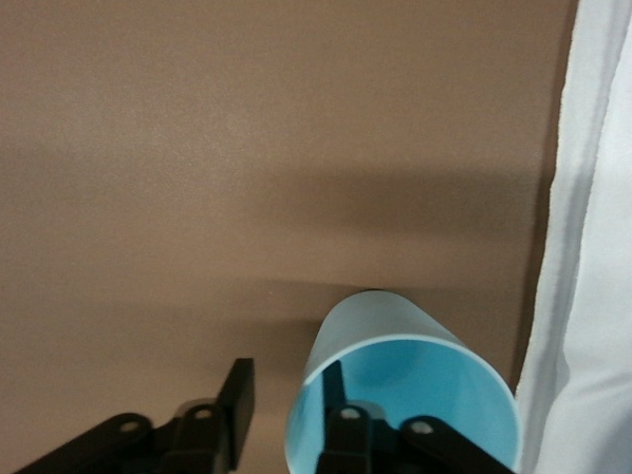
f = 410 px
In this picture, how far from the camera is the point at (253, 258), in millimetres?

203 mm

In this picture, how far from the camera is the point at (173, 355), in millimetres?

211 mm

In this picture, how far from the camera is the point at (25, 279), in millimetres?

205 mm

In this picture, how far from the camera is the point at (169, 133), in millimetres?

194 mm

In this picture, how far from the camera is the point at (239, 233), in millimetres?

201 mm

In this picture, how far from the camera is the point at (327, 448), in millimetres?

96 mm

